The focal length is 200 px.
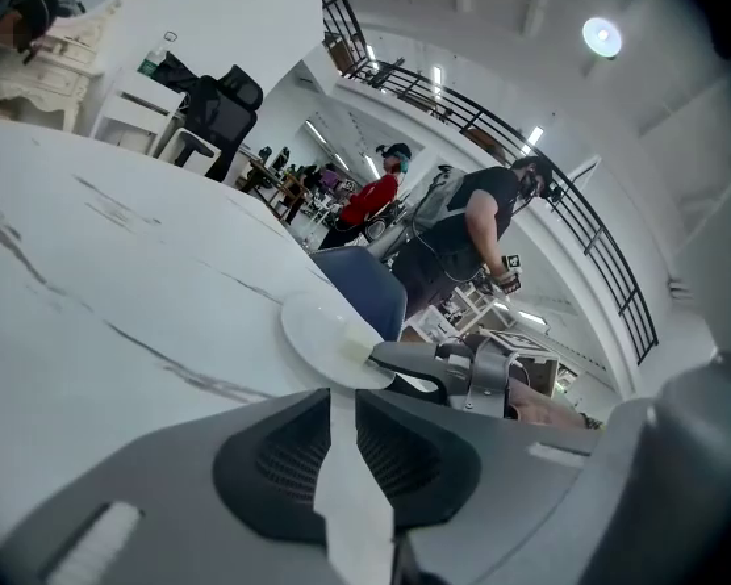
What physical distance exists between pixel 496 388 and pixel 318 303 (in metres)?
0.210

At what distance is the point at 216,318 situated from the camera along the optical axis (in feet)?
0.402

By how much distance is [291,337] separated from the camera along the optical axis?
6.55 inches

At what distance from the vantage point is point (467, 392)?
146 mm

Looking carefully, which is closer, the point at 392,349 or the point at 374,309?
the point at 392,349

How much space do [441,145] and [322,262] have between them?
2835mm

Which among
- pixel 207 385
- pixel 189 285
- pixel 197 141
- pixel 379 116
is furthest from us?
pixel 379 116

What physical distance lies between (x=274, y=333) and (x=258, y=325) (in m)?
0.016

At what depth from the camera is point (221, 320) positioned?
0.126 meters

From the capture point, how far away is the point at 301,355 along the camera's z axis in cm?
15.9

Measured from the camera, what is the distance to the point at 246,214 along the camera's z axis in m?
0.297

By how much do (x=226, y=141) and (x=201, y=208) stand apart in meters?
1.186

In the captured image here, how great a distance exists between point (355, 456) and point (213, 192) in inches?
16.05

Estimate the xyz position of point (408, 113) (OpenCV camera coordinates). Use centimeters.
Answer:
(67.1, -259.3, 229.9)

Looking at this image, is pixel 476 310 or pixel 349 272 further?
pixel 476 310

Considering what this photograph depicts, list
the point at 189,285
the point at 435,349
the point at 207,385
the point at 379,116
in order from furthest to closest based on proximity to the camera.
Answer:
the point at 379,116 → the point at 435,349 → the point at 189,285 → the point at 207,385

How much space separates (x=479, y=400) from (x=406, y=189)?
112.53 inches

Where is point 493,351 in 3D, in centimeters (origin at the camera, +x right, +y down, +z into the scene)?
(11.5, 5.2, 15.9)

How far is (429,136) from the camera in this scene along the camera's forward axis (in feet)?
7.649

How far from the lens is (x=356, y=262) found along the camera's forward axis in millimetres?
653

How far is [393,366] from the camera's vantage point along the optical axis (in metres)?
0.193

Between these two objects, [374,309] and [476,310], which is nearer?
[374,309]

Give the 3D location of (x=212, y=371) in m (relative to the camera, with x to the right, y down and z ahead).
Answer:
(-0.090, 0.048, 0.094)
